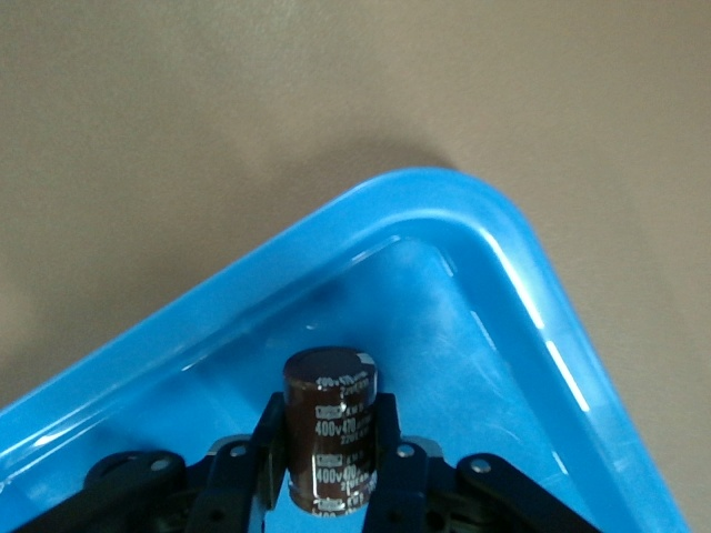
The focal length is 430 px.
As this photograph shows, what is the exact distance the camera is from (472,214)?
4.59 inches

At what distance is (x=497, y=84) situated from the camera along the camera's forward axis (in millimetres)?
140

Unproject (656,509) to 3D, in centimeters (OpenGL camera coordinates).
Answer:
(9.7, -7.8, -14.0)

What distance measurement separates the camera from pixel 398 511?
87mm

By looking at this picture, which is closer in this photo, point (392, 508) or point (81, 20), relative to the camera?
point (392, 508)

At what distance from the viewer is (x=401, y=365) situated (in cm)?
16.0

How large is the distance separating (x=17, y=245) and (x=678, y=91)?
231mm

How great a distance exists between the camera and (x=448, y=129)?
143mm

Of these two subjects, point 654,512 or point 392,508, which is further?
point 654,512

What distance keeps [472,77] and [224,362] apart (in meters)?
0.131

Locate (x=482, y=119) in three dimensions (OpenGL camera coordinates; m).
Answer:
(0.041, 0.050, -0.142)

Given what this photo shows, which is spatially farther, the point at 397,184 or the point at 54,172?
the point at 54,172

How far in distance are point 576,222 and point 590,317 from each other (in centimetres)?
3.6

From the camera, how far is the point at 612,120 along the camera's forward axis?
5.62 inches

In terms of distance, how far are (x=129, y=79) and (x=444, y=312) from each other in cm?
13.1

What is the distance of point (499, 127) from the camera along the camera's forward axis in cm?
14.3

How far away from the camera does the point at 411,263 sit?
0.493 ft

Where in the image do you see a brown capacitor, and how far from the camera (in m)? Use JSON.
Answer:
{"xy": [331, 428], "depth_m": 0.127}
